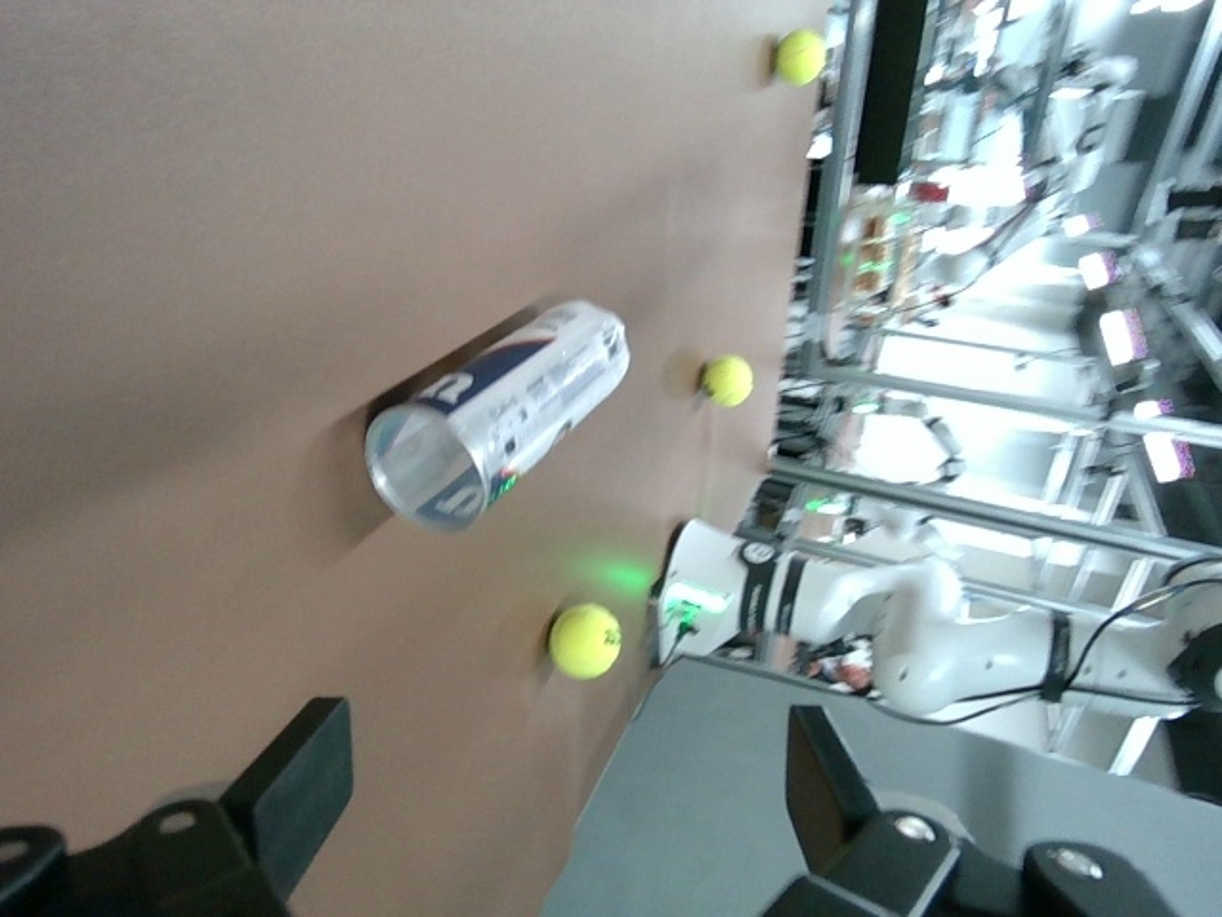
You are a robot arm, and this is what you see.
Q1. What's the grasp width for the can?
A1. 0.068 m

